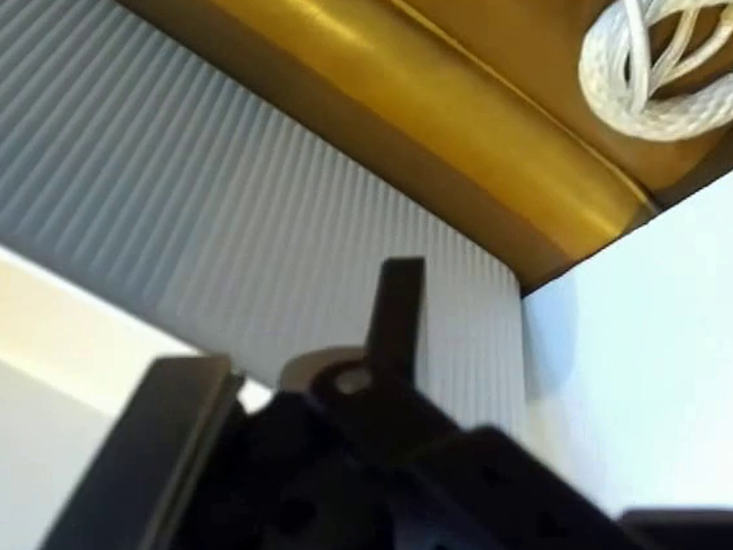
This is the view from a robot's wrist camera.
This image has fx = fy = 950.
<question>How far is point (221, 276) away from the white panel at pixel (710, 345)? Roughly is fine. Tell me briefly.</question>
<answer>Straight line: 8 inches.</answer>
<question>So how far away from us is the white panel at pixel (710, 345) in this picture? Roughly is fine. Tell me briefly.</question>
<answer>15 inches.</answer>
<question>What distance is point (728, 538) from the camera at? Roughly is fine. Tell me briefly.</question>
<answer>About 4 inches.</answer>
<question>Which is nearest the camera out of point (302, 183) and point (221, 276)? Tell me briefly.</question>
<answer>Closer: point (221, 276)</answer>
